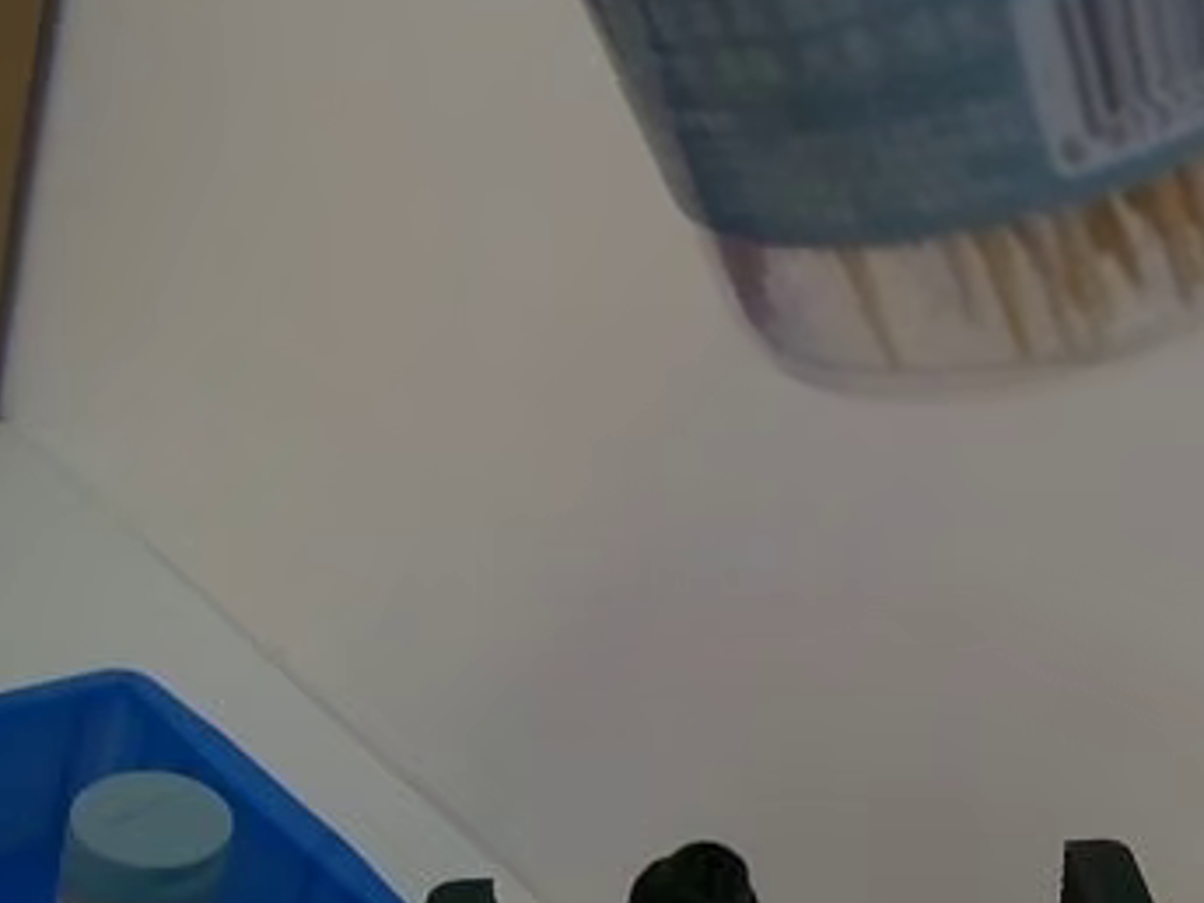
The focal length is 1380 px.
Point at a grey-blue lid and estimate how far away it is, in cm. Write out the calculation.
Pixel: (145, 841)
Edge pixels: (67, 829), (226, 855)
Size in pixels = √((226 − 67)² + (855 − 829)²) = 161 px
Actual size ≈ 4.8 cm
Depth = focal length × actual size / size in pixels = 1380 × 4.8 / 161 = 41.1 cm
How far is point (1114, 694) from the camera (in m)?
0.44
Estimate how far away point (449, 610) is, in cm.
61.8
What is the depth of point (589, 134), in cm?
54.7
